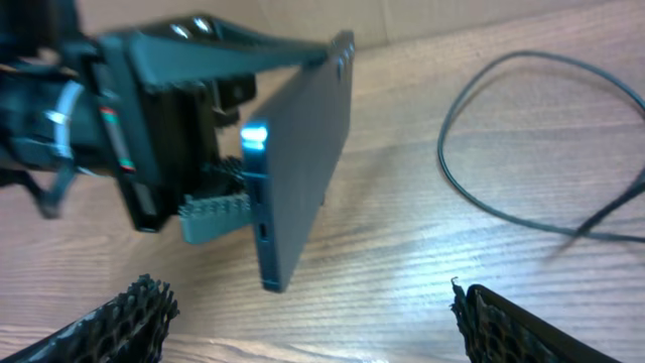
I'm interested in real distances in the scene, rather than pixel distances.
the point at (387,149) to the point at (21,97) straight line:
31.9 centimeters.
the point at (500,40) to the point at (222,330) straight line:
47.0 centimeters.
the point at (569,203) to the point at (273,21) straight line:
39.5 centimeters.
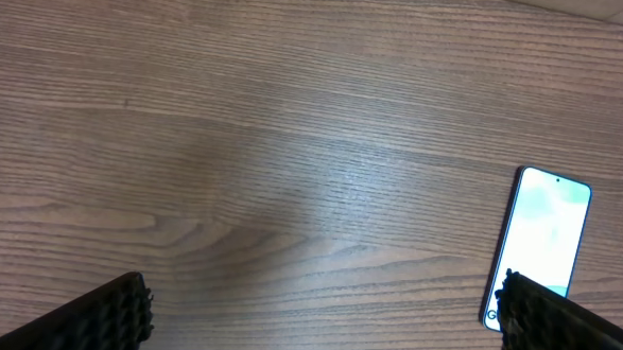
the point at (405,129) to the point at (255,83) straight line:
14.5 centimeters.
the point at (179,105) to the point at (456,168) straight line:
26.0 centimeters.
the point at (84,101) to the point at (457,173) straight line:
34.1 centimeters.
